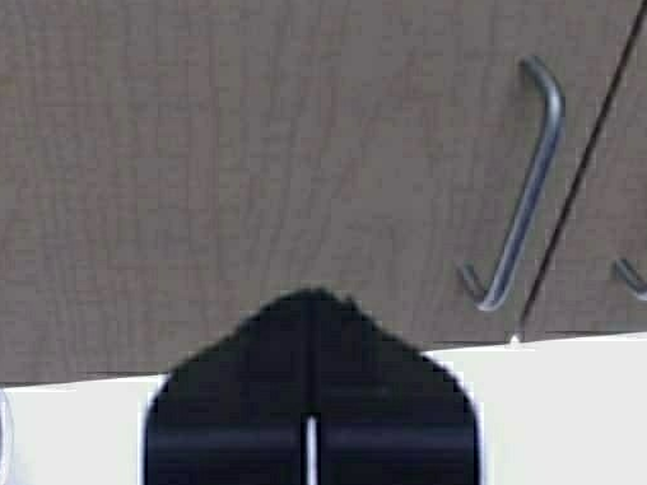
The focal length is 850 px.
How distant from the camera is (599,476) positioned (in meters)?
0.713

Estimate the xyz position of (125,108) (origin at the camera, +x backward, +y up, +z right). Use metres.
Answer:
(-0.281, 0.044, -0.065)

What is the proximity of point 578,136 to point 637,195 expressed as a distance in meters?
0.056

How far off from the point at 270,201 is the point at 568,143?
127 millimetres

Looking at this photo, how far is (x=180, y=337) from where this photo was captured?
1.132 feet

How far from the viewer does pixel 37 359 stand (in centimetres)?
32.9

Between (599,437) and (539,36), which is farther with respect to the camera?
(599,437)

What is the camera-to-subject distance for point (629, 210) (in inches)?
15.36

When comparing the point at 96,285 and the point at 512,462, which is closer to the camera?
the point at 96,285

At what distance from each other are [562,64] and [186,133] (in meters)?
0.146

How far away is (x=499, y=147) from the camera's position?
0.339 metres

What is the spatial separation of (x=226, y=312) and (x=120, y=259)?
0.169ft

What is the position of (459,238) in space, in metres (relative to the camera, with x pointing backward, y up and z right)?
(-0.361, 0.002, 0.058)

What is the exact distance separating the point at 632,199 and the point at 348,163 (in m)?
0.147

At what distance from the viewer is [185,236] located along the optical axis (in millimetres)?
316

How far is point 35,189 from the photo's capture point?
287 mm

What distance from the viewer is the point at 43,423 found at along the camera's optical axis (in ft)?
2.241

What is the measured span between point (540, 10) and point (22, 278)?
8.30 inches

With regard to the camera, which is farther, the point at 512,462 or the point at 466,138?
the point at 512,462

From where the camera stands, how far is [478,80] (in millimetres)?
318

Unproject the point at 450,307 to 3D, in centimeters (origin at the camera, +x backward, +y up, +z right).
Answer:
(-38.3, -2.9, 5.7)
